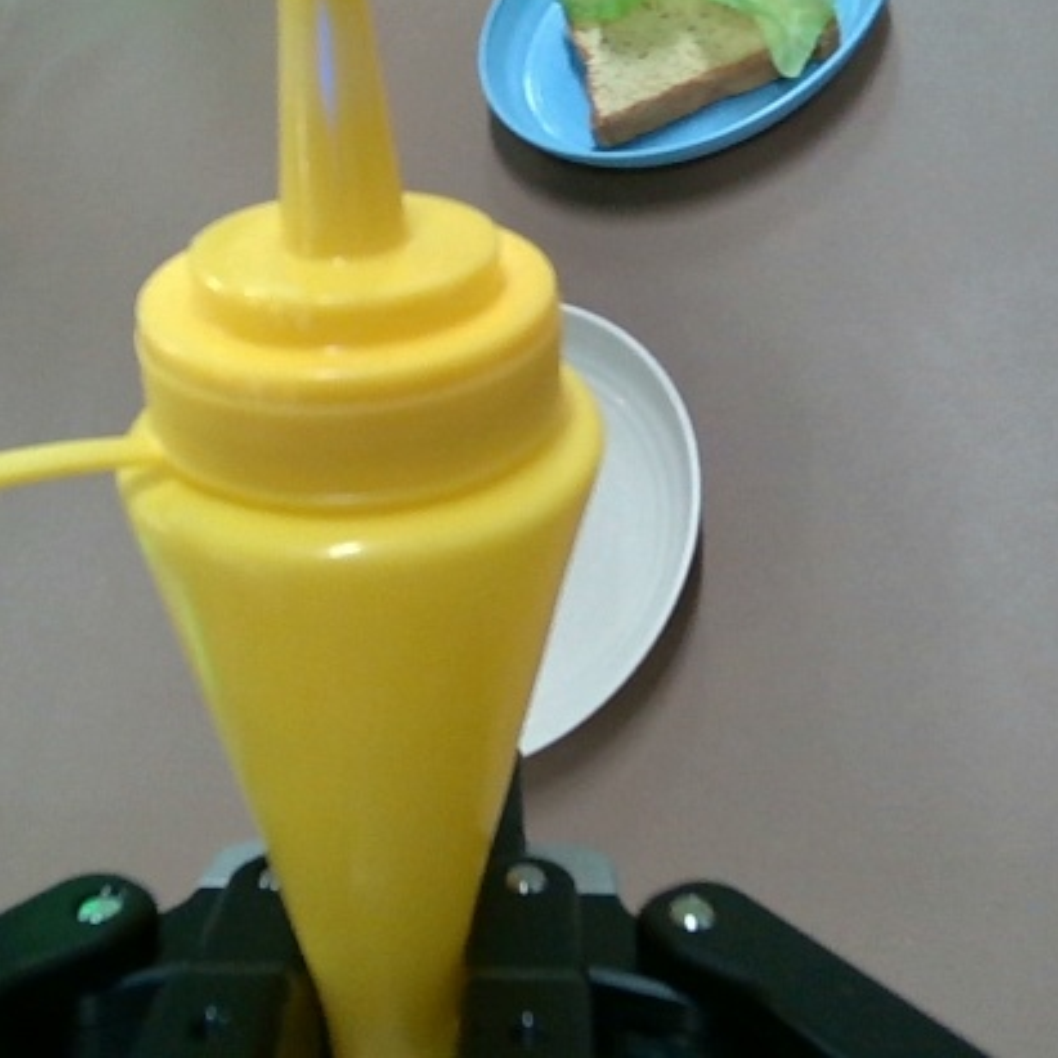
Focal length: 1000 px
Could you tell me the width of the speckled tan bread slice at column 683, row 52? 3.1in
which is deeper the yellow squeeze bottle at column 369, row 420 or the blue plate at column 529, row 68 the blue plate
